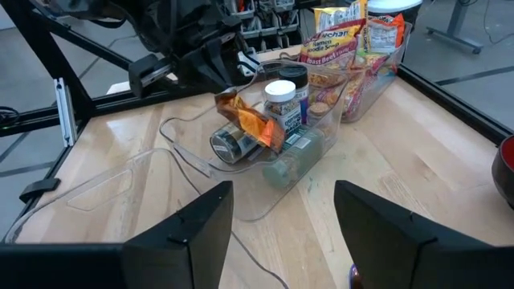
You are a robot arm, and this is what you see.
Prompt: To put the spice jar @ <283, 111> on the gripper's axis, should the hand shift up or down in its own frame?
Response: Down.

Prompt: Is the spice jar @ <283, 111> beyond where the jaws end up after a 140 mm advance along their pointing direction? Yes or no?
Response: Yes.

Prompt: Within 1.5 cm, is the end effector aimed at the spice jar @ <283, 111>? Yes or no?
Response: No.

